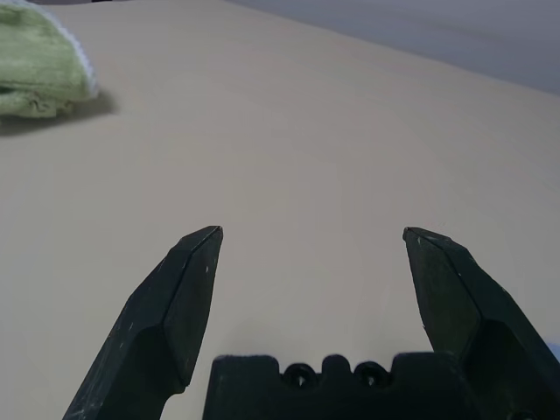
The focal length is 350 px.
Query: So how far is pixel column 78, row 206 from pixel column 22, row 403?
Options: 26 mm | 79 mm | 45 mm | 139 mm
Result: 139 mm
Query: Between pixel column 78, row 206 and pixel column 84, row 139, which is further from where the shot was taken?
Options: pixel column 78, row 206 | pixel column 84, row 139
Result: pixel column 84, row 139
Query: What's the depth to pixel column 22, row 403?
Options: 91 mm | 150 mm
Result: 150 mm
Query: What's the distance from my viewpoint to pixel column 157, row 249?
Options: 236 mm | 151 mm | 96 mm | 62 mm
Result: 236 mm
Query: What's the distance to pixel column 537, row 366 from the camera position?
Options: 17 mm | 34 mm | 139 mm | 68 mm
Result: 68 mm
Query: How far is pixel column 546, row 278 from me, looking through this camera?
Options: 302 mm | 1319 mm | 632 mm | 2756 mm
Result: 302 mm
